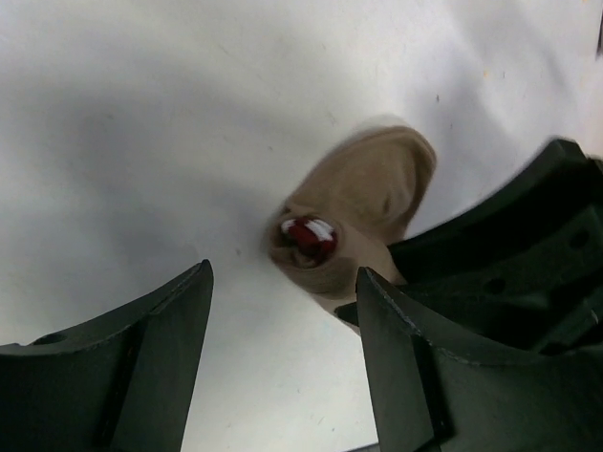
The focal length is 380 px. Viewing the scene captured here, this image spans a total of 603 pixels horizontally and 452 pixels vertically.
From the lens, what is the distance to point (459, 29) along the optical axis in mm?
202

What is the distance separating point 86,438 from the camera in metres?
0.067

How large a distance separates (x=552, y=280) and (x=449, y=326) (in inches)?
2.54

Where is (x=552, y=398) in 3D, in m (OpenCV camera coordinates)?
(0.027, 0.018, 0.039)

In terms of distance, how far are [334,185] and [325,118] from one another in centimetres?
3.3

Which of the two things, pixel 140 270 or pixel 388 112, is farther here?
pixel 388 112

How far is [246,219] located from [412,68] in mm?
117

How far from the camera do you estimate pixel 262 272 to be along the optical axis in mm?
191

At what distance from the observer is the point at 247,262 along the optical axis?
18.3 centimetres

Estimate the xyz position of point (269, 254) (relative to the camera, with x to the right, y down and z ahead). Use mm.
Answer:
(-16, 14, 186)

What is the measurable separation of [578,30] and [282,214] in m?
0.264

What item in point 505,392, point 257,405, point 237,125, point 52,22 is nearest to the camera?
point 505,392

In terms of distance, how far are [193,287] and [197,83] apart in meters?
0.074

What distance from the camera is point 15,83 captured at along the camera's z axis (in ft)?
0.354

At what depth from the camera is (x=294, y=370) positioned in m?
0.240

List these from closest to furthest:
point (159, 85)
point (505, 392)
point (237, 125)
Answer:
1. point (505, 392)
2. point (159, 85)
3. point (237, 125)

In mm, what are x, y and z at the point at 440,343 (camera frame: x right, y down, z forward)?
(28, 23, 74)

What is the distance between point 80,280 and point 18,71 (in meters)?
0.074

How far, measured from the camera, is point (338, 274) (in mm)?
163

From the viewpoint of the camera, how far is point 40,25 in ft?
0.348

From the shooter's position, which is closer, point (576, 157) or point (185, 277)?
point (185, 277)

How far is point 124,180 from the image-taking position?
0.445 feet

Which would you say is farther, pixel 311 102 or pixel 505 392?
pixel 311 102
